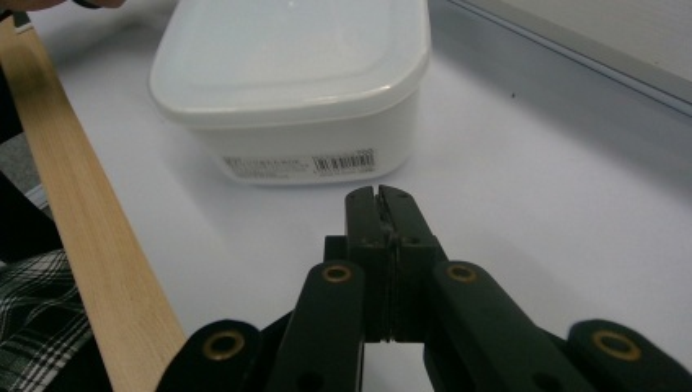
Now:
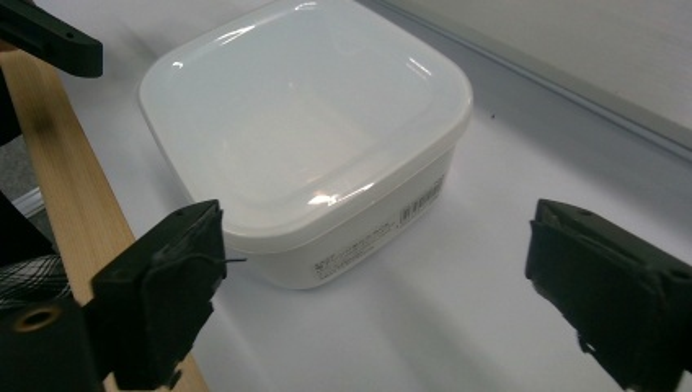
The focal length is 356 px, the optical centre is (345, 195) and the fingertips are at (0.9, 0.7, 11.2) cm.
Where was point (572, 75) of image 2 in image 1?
[605, 46]
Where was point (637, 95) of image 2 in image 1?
[681, 66]
